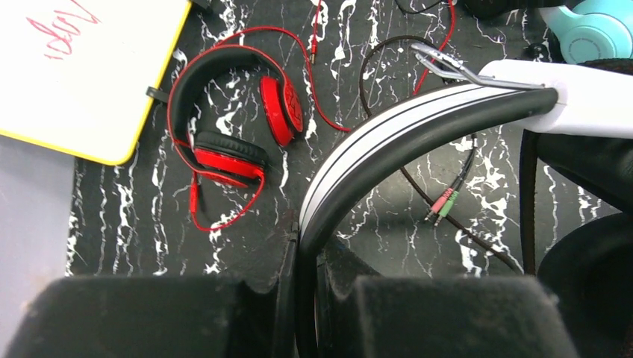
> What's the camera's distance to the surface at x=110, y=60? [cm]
Somewhere near 42.0 cm.
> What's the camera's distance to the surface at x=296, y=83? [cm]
Somewhere near 44.5 cm.
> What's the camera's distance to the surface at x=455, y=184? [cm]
Somewhere near 39.0 cm.
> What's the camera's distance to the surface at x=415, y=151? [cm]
Somewhere near 8.8 cm.
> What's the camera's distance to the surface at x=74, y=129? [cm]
Somewhere near 41.1 cm.
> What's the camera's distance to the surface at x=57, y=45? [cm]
Somewhere near 38.4 cm.
